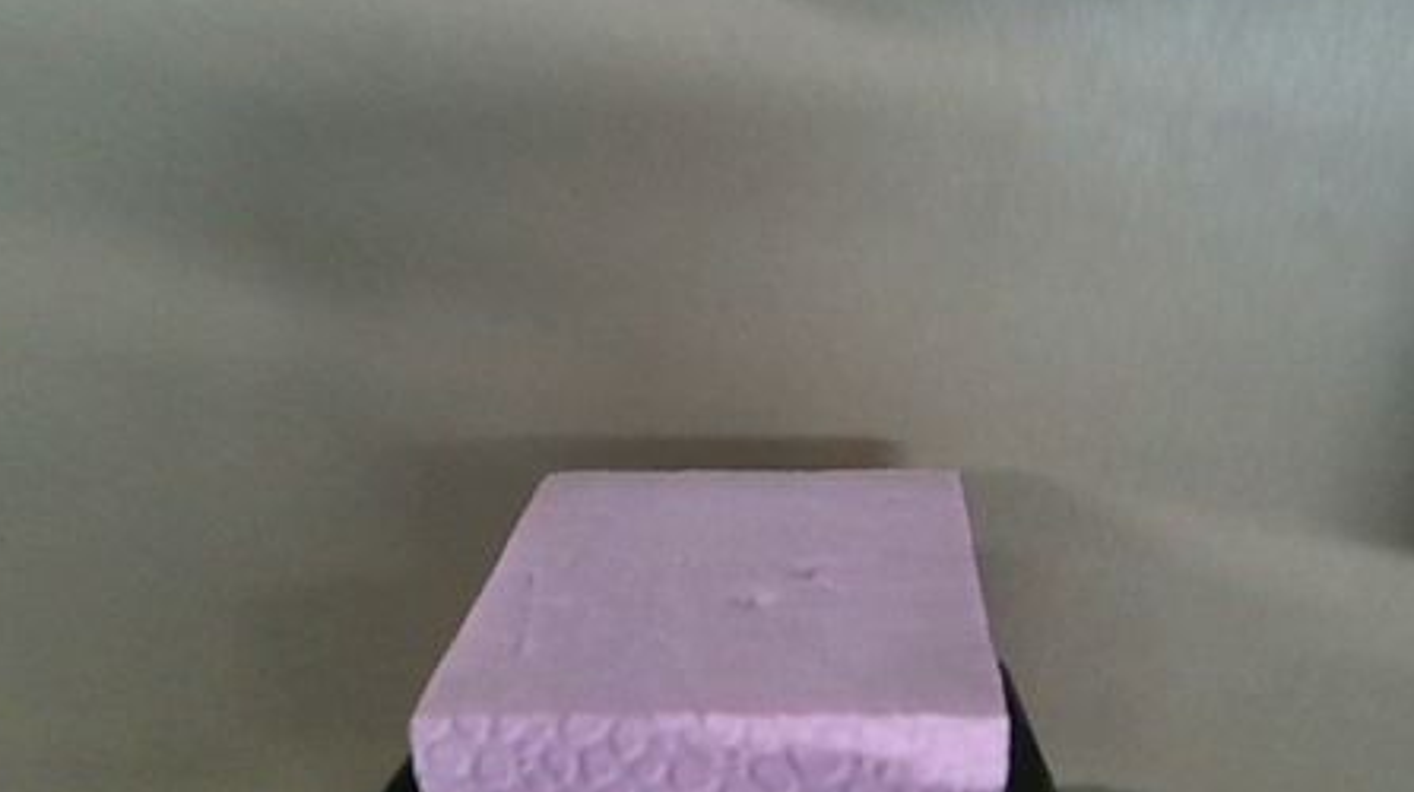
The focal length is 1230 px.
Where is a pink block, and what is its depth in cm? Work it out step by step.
Location: (708, 730)
Opposite edges: (413, 747), (1006, 747)
Size in pixels = 1006 − 413 = 593 px
True size ≈ 5.8 cm
Distance from the camera = focal length × true size / size in pixels = 1230 × 5.8 / 593 = 12.0 cm
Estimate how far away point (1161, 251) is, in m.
0.19
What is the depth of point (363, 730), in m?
0.20
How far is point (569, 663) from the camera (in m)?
0.13
